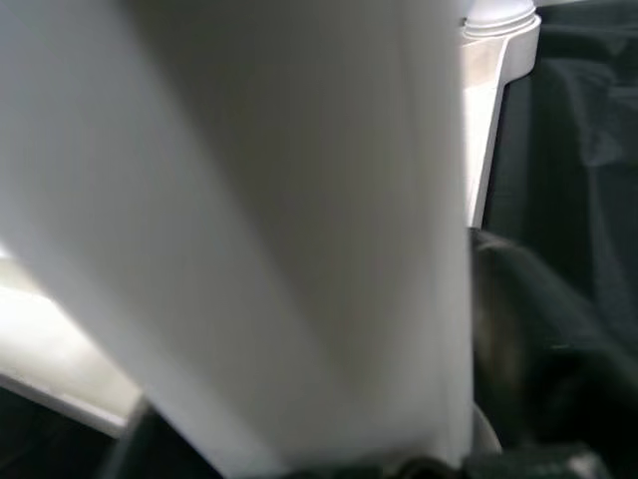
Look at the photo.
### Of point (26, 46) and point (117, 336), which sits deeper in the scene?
point (117, 336)

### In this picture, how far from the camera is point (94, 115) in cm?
4.6 centimeters

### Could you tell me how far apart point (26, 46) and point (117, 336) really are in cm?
4.1 centimeters

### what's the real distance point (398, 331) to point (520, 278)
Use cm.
2.4 centimeters

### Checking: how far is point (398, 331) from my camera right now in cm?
6.3 centimeters

